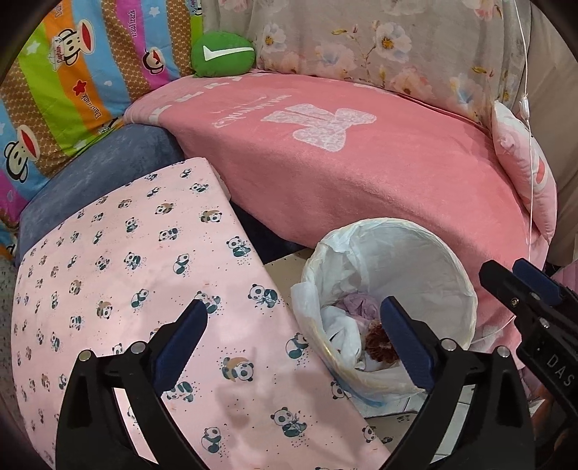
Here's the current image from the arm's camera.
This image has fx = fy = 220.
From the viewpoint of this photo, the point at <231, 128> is 44.8 cm away.
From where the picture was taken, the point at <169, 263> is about 27.2 cm away.
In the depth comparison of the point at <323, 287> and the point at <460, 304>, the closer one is the point at <460, 304>.
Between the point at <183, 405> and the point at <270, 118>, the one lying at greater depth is the point at <270, 118>.
